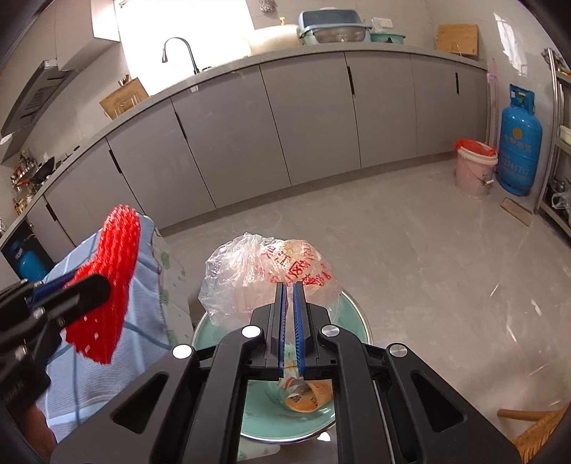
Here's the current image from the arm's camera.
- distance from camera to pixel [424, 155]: 112.4 cm
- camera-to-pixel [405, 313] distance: 57.1 cm
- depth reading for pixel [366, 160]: 110.9 cm
